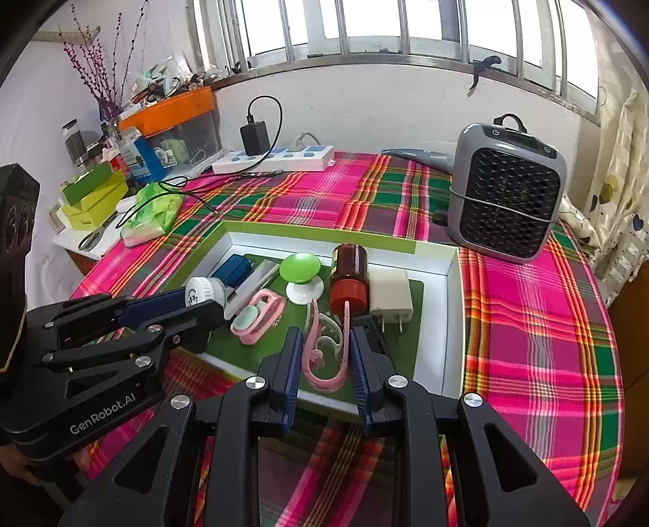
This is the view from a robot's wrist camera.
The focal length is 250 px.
**Question:** how far away is the white plug adapter at (390, 294) from the camera in this shot
A. 32.5 cm
B. 10.2 cm
C. 5.7 cm
D. 18.2 cm
**Answer:** D.

**Question:** Give the depth of the spot at pixel (418, 163) relative to the camera.
A. 40.5 cm
B. 25.5 cm
**Answer:** A.

**Question:** i need the depth for the pink curved clip at (328, 385)
A. 7.3 cm
B. 10.7 cm
C. 15.6 cm
**Answer:** B.

**Question:** From this vantage point, how far off is the pink-and-mint clip at (255, 320)?
A. 17.8 cm
B. 29.4 cm
**Answer:** A.

**Question:** If you stretched a string from the pink curved clip at (328, 385) straight to the white plug adapter at (390, 294), how long would it be?
A. 33.2 cm
B. 17.9 cm
C. 9.6 cm
**Answer:** C.

**Question:** The spot at pixel (432, 312): less than 30 cm from camera?
A. No
B. Yes
**Answer:** B.

**Question:** Who's farther from the camera here, the spot at pixel (223, 196) or the spot at pixel (133, 167)?
A. the spot at pixel (133, 167)
B. the spot at pixel (223, 196)
**Answer:** A.

**Question:** Could you estimate how far the spot at pixel (219, 185) is from the camera?
A. 19.4 cm
B. 93.3 cm
C. 42.5 cm
**Answer:** C.

